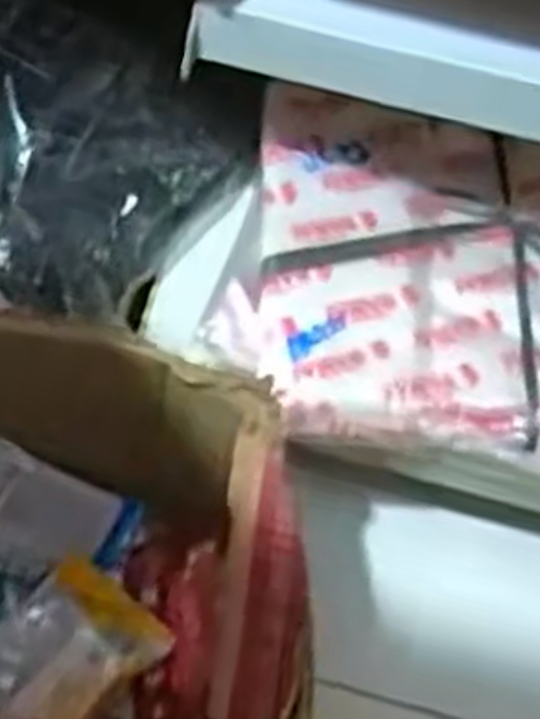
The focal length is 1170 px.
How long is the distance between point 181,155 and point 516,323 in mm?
212

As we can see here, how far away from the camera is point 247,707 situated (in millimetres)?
569

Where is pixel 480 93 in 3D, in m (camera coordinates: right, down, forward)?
(0.106, -0.134, 0.588)

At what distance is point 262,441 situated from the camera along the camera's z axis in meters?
0.57

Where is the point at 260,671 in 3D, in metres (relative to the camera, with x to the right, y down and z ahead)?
(-0.006, 0.139, 0.568)

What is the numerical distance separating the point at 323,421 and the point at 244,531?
3.54 inches

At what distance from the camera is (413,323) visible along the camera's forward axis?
0.66 metres

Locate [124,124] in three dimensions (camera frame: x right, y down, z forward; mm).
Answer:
(-86, -138, 676)

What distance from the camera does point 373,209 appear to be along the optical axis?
68.9cm

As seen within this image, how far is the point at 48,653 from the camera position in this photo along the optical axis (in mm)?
629

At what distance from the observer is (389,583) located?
0.75 metres

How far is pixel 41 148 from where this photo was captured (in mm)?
658

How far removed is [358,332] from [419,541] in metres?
0.17

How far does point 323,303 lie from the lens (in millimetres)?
655

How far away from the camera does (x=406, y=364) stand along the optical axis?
639mm
